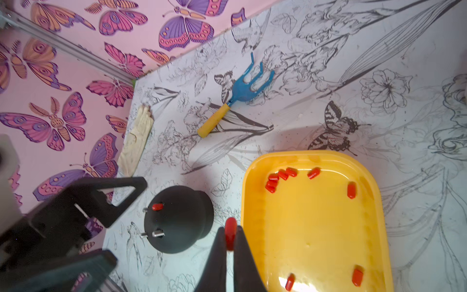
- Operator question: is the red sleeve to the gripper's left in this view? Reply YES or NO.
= YES
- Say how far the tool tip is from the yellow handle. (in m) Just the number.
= 0.317
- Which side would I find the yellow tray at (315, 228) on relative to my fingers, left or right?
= right
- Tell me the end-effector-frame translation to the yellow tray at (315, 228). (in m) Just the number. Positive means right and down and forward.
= [0.130, 0.131, 0.108]
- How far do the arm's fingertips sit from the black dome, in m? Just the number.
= 0.225
